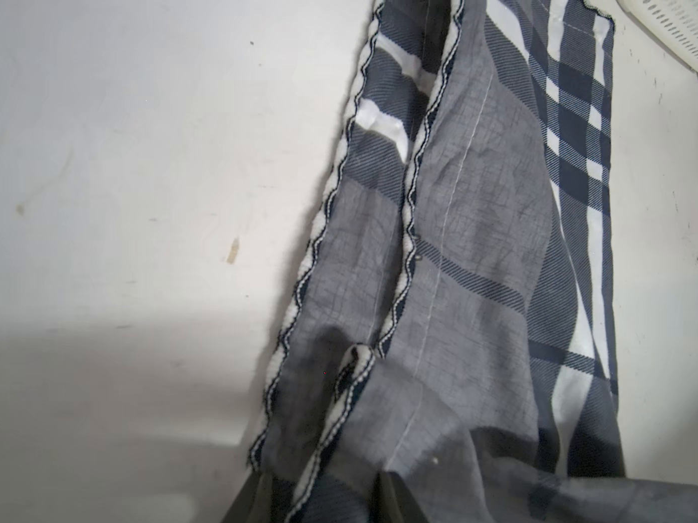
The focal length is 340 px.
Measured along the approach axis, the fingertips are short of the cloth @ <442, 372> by 35 millimeters.
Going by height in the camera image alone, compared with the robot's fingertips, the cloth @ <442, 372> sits higher.
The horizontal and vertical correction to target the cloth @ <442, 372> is 42 millimeters right and 9 millimeters up.
